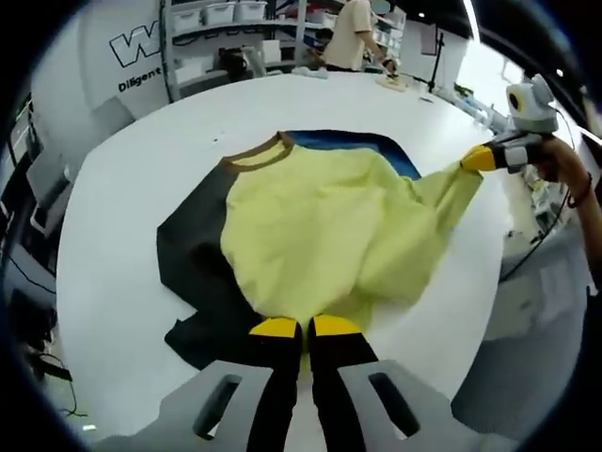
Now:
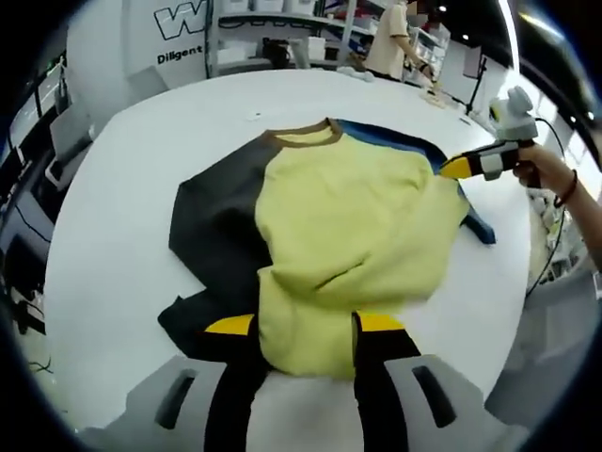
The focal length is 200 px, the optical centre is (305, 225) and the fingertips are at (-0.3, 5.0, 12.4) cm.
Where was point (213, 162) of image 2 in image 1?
[182, 199]
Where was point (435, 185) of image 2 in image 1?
[387, 180]
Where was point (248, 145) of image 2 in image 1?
[209, 176]
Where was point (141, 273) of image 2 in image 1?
[143, 307]
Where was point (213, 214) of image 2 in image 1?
[189, 249]
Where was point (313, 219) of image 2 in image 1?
[271, 238]
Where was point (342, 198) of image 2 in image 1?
[295, 212]
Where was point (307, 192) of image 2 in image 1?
[263, 214]
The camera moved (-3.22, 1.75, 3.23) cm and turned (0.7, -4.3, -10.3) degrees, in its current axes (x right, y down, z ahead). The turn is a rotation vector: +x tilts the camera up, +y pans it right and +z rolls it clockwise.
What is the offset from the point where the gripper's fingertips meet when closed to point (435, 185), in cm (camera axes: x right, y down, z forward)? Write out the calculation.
Same point in image 1: (387, 180)
Lens distortion: too large to triangulate
Depth ≈ 24.3 cm
Right of the camera ≈ 19.1 cm
Down from the camera ≈ -6.0 cm
From the fingertips = (right, down, depth) - fingertips = (19.1, -6.0, 24.3) - (-0.3, 5.0, 12.4) = (19.4, -11.0, 11.9) cm
Would the fingertips close on that exact spot? no
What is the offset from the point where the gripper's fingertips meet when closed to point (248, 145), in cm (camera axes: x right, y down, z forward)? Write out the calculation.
Same point in image 1: (209, 176)
Lens distortion: small
Corrected for the turn = (209, 176) rotated by (-0.7, 4.3, 10.3) degrees = (237, 166)
Disparity in y = 166 - 145 = 21 px
Pixels from centre = 166 - 225 = -59 px
Depth = (focal length × move down - pixels from centre × move ahead) / disparity = (200 × 1.75 - (-59) × 3.23) / 21 = (350 - (-190.57)) / 21 = 540.57 / 21 = 25.7 cm
Right of the camera ≈ -8.0 cm
Down from the camera ≈ -11.3 cm
From the fingertips = (right, down, depth) - fingertips = (-8.0, -11.3, 25.7) - (-0.3, 5.0, 12.4) = (-7.7, -16.3, 13.3) cm
Would the fingertips close on that exact spot? no
